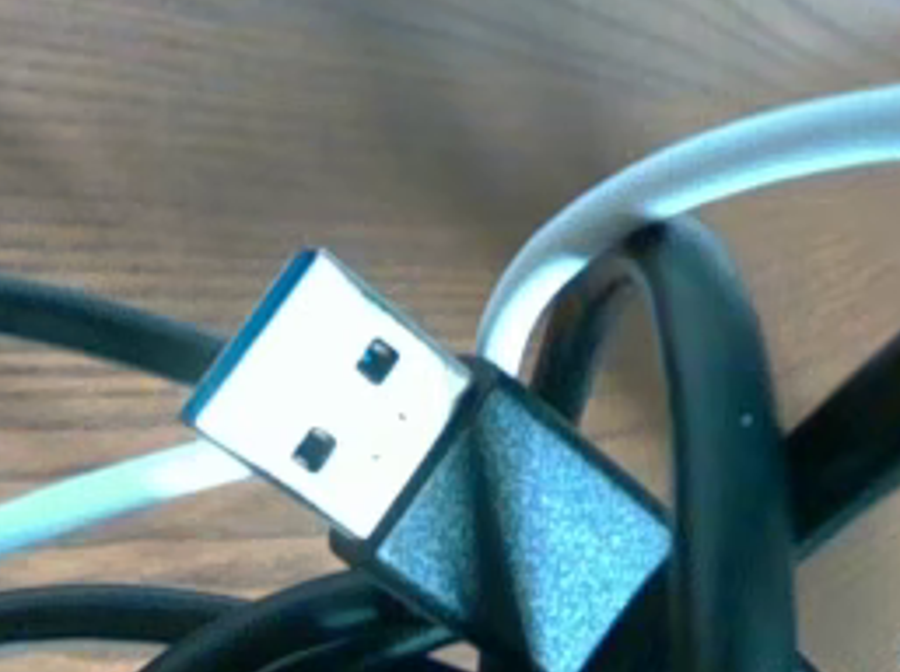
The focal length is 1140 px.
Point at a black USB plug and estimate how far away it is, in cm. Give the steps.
Position in the image: (488, 516)
Edge pixels: (243, 330), (619, 611)
Apparent size = sqrt((619 - 243)^2 + (611 - 330)^2) = 469 px
Real size: about 3.5 cm
Distance = focal length * real size / apparent size = 1140 * 3.5 / 469 = 8.5 cm
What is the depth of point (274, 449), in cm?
8.1
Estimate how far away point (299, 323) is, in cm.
7.8
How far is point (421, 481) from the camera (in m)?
0.085
